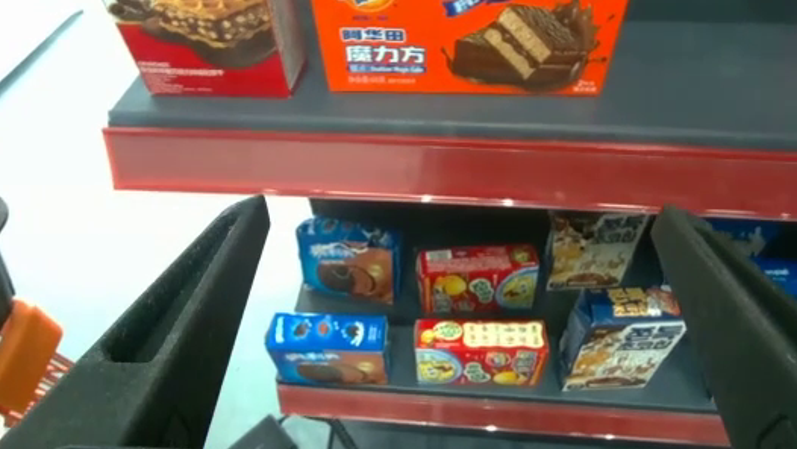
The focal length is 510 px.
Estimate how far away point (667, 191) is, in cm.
29.5
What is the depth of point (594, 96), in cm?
30.8
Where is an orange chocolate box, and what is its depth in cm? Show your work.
Position in the image: (475, 28)
Opposite edges: (318, 31), (618, 31)
Apparent size = 618 - 318 = 300 px
Actual size: about 16.6 cm
Distance from the camera = focal length * actual size / apparent size = 510 * 16.6 / 300 = 28.2 cm
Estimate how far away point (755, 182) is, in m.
0.29
